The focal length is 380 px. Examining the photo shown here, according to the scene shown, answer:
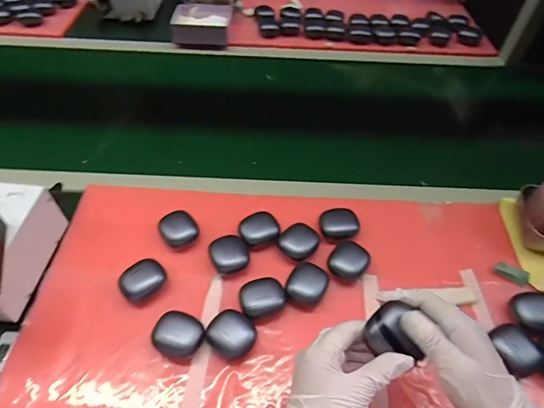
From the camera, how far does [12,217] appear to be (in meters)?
0.461

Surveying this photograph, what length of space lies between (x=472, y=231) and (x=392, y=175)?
0.614m

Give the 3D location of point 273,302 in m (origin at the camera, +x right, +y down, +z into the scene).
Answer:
(0.002, 0.123, 0.472)

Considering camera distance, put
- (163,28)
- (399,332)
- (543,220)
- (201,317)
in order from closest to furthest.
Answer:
(399,332)
(201,317)
(543,220)
(163,28)

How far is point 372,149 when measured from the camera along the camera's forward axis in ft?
3.461

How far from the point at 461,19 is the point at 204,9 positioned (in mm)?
636

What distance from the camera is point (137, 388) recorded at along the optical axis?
42.5 cm

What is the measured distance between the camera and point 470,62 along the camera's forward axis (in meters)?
0.931

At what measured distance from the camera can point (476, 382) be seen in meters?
0.297

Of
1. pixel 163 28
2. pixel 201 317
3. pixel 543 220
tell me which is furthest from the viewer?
pixel 163 28

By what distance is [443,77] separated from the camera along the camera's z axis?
101.3 cm

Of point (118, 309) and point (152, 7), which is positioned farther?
point (152, 7)

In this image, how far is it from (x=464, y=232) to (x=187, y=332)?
16.84 inches

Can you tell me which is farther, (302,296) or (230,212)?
(230,212)

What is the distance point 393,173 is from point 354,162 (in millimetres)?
139

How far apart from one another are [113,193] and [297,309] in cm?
33.4

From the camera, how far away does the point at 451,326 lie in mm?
323

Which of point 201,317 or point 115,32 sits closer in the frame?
point 201,317

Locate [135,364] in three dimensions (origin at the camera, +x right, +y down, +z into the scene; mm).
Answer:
(-160, 188, 444)

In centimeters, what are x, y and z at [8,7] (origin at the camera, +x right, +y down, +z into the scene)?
(-66.7, -49.9, 96.1)

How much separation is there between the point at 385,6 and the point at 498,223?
764 millimetres

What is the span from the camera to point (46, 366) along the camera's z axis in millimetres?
441

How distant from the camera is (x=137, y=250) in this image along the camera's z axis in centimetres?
53.2
